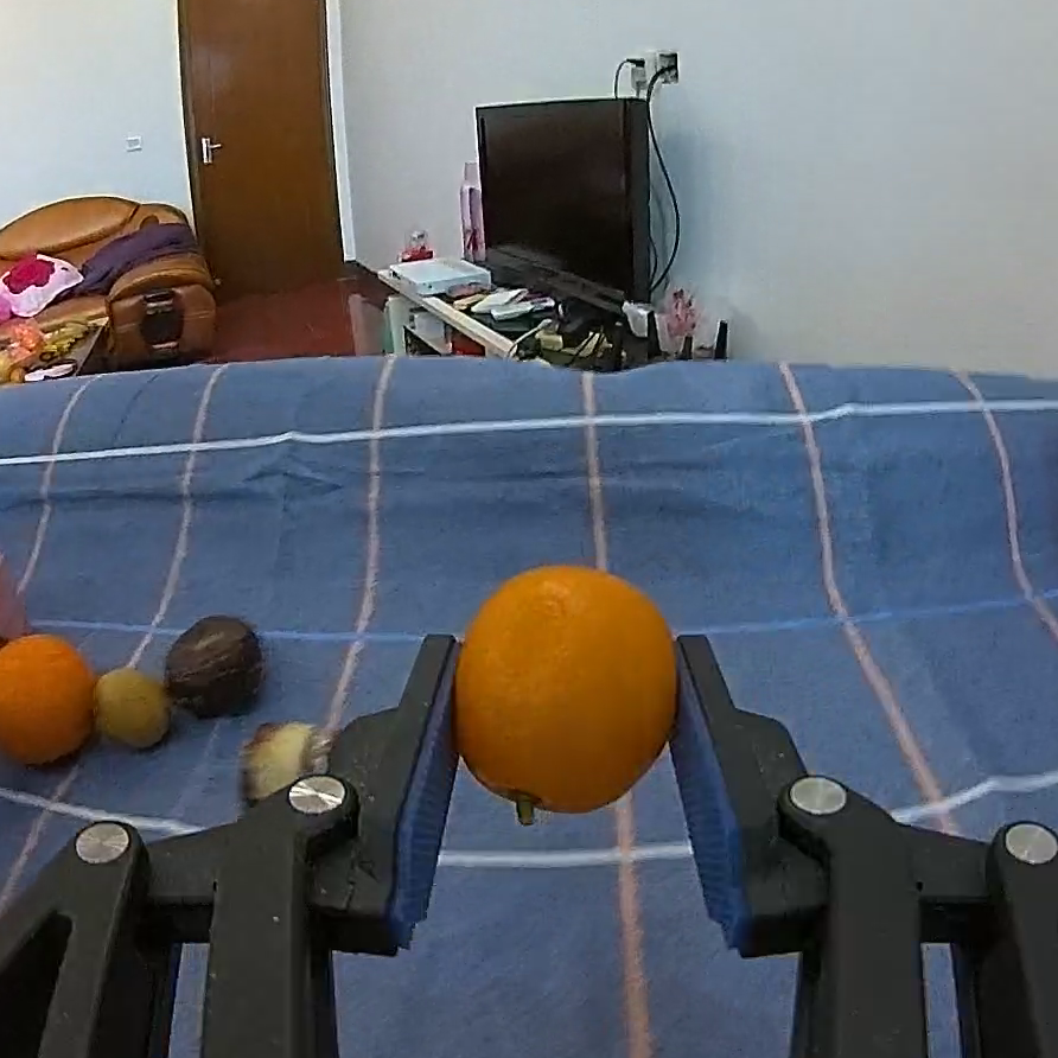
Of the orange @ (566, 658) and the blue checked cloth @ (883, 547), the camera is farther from the blue checked cloth.
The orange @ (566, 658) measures 0.032 metres across.
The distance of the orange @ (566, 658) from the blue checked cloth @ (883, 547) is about 0.216 metres.
